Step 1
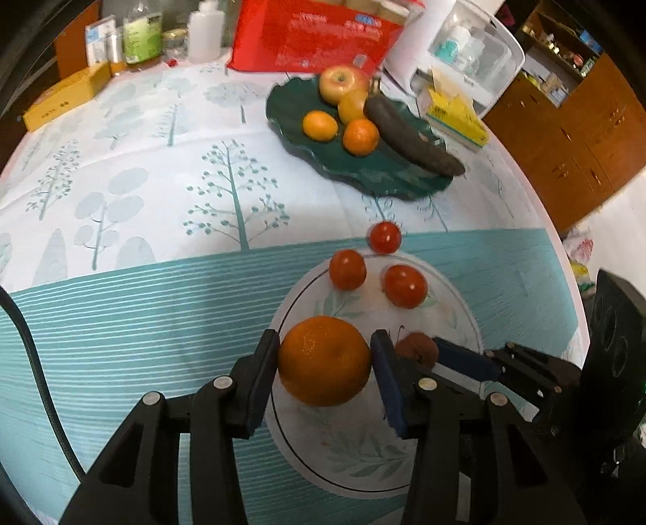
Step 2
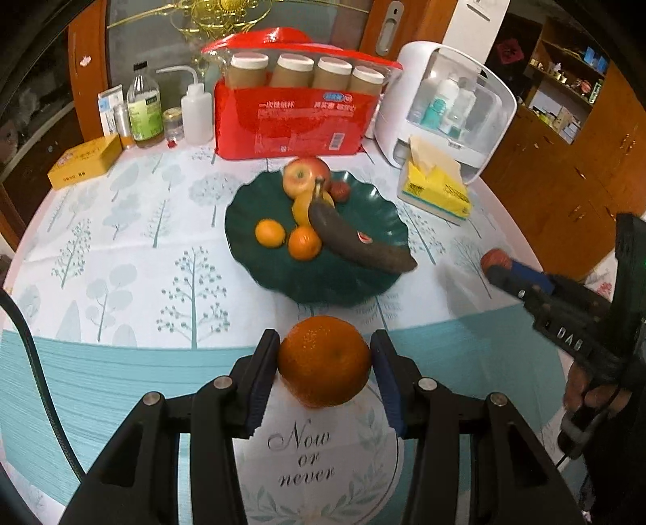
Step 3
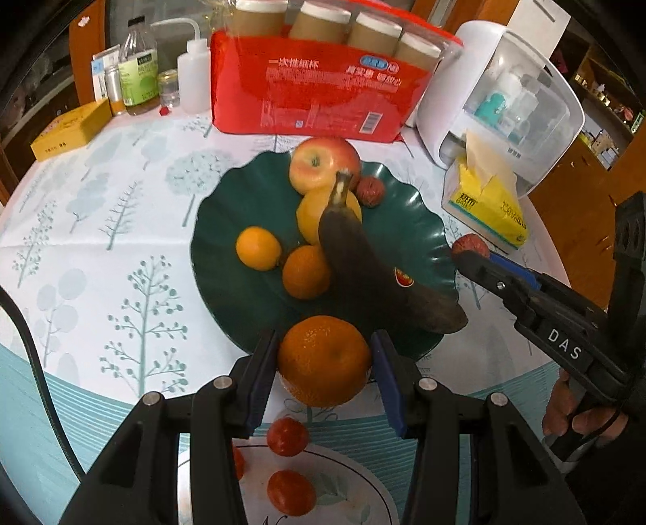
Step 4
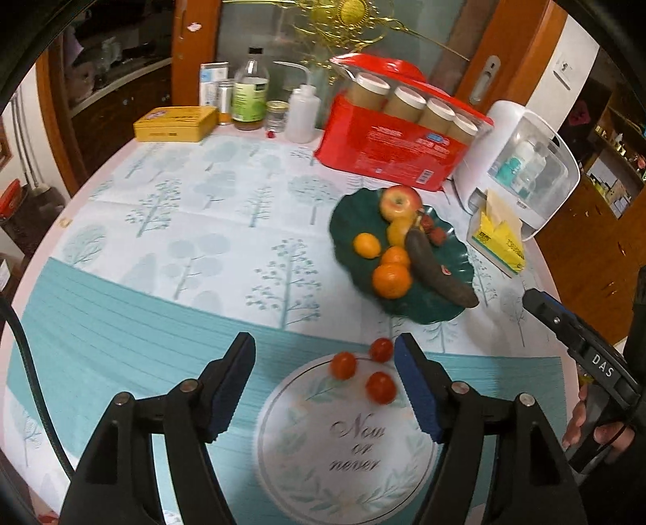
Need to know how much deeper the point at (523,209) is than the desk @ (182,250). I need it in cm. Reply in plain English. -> Along the viewing axis, the point at (523,209) lies beyond the desk @ (182,250) by 12.2 cm.
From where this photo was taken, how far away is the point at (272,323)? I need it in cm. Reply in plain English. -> From where the picture was taken, the point at (272,323) is about 26.1 cm away.
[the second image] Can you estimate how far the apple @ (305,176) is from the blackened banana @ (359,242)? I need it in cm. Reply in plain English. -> The distance from the blackened banana @ (359,242) to the apple @ (305,176) is 12.5 cm.
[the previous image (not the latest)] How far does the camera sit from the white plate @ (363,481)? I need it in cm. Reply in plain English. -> The depth at the white plate @ (363,481) is 13.8 cm.
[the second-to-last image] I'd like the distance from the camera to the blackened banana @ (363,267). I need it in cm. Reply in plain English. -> The range from the camera to the blackened banana @ (363,267) is 15.9 cm.
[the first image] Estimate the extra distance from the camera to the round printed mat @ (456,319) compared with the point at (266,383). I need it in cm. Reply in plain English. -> The additional distance from the camera to the round printed mat @ (456,319), beyond the point at (266,383), is 11.4 cm.
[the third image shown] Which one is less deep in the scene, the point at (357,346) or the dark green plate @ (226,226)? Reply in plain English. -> The nearer to the camera, of the point at (357,346) and the dark green plate @ (226,226), is the point at (357,346).
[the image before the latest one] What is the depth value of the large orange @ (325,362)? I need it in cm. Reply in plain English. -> The depth at the large orange @ (325,362) is 10.1 cm.
